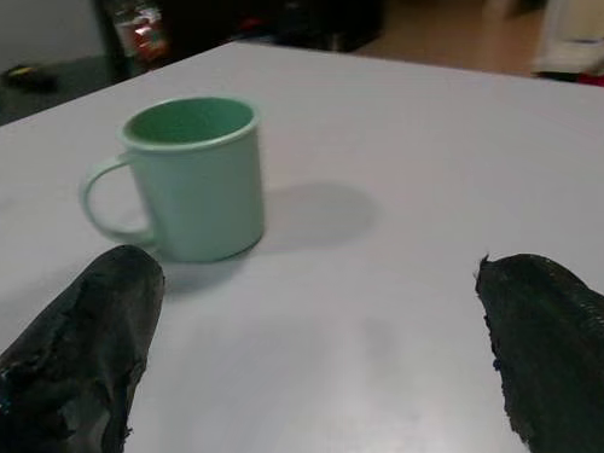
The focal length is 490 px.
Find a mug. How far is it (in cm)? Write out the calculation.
Position in the image: (190, 156)
Edges: (80, 187), (260, 175)
Size in pixels = sqrt((260 - 80)^2 + (187 - 175)^2) = 180 px
True size ≈ 10.4 cm
Distance from the camera = focal length * true size / size in pixels = 490 * 10.4 / 180 = 28.3 cm
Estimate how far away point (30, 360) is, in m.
0.06
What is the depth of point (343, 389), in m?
0.23
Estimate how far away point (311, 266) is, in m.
0.30
